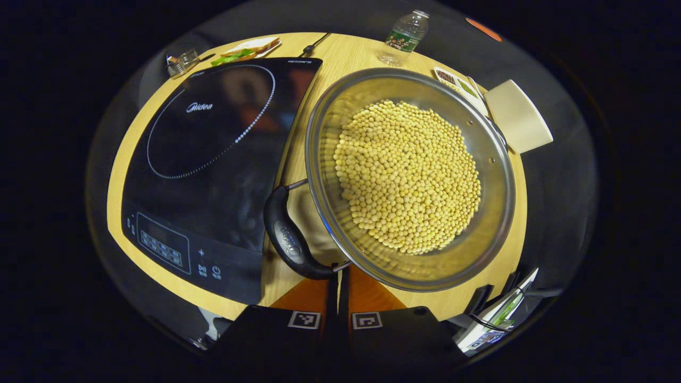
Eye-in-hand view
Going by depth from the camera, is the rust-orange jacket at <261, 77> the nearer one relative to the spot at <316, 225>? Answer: Not in the image.
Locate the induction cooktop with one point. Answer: <213, 165>
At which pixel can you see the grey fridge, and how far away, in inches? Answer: Not in frame.
